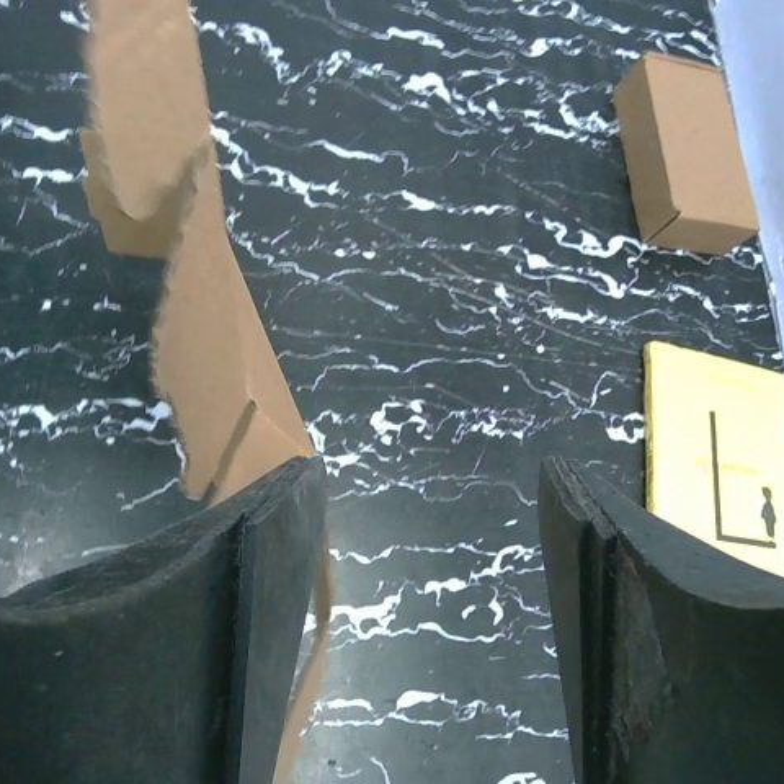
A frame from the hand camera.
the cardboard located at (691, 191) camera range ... 22 inches.
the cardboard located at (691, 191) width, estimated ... 4 inches.
